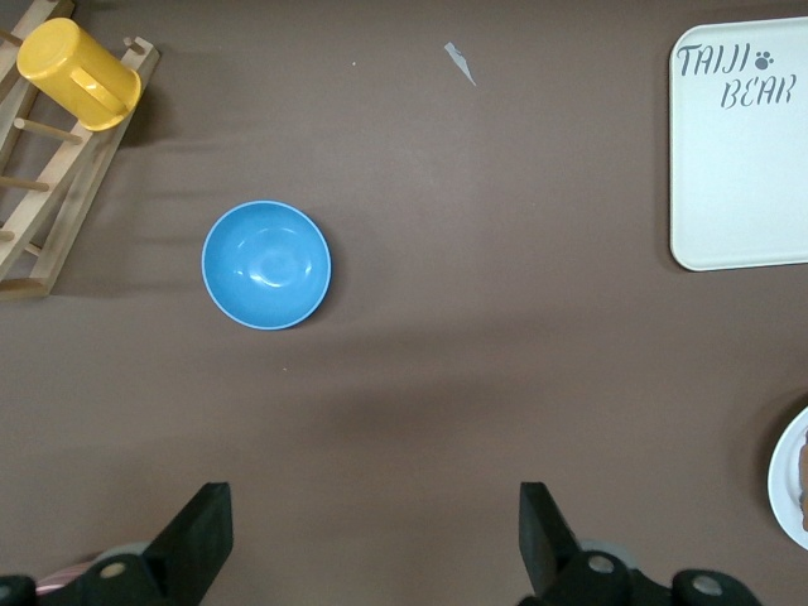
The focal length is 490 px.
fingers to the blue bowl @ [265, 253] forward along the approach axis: 0.389m
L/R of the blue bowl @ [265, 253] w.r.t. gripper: Left
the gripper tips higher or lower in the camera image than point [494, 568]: Higher
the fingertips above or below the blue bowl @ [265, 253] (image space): Below
